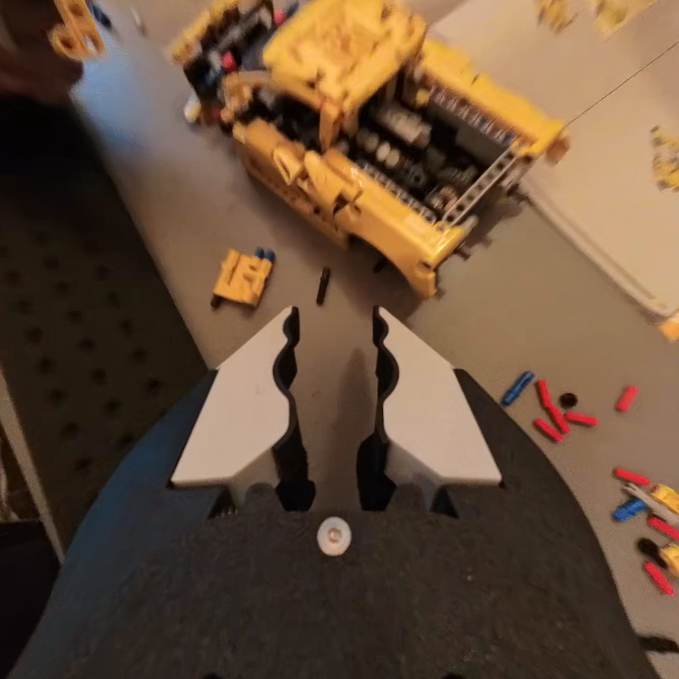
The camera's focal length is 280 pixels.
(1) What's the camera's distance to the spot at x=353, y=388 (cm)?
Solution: approximately 17.9 cm
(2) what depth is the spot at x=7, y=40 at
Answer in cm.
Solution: approximately 12.7 cm
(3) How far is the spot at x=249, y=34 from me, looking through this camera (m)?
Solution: approximately 0.205 m
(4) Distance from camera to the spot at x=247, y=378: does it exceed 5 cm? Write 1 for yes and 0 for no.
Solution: 1
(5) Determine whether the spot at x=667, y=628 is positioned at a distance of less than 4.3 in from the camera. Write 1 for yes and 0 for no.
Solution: 0
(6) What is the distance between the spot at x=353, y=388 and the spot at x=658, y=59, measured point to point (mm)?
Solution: approximately 308 mm
